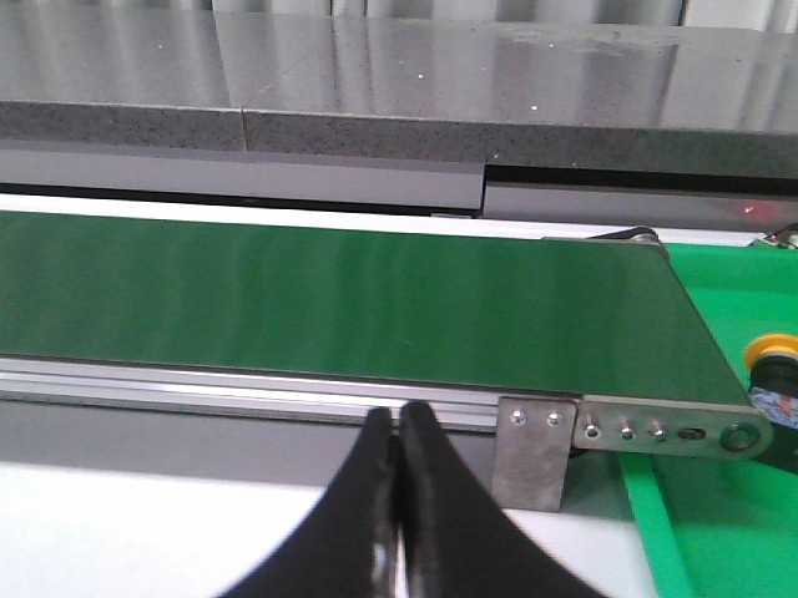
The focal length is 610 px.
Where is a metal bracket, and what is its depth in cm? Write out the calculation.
Location: (536, 450)
Edge pixels: (495, 450), (567, 457)
Size in pixels = √((567 - 495)² + (457 - 450)²) = 72 px
Actual size ≈ 3.3 cm
Distance from the camera = focal length · actual size / size in pixels = 610 · 3.3 / 72 = 28.0 cm
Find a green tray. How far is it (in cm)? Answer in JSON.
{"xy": [713, 525], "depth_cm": 29.6}
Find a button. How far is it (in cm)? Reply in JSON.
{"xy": [773, 364], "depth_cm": 35.5}
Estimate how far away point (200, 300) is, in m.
0.33
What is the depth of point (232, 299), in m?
0.33
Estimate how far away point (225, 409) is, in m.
0.30
